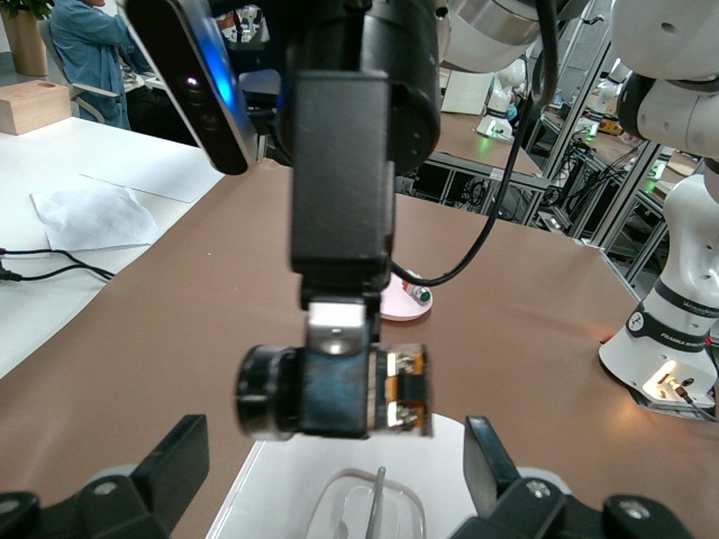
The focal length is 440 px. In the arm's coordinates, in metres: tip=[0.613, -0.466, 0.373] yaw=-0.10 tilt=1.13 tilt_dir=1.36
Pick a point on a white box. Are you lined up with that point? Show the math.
White box: at (337, 494)
Going straight down, the gripper lands: below the image
Offset right in the image ≈ 0.034 m
Offset up in the image ≈ 0.116 m
Image right, in the arm's axes = (cos(yaw), sin(yaw)) = (cos(-0.10), sin(-0.10)) = (0.995, -0.100)
Image up, in the arm's axes = (-sin(yaw), cos(yaw)) = (0.100, 0.995)
Move = offset right * image right + offset up * image up = 0.034 * (0.995, -0.100) + 0.116 * (0.100, 0.995) = (0.045, 0.112) m
Goal = tip + move = (0.613, -0.466) + (0.045, 0.112) = (0.658, -0.354) m
Distance to move = sqrt(0.045^2 + 0.112^2) = 0.121 m
Lined up (within 0.02 m)? 0.121 >= 0.02, so no
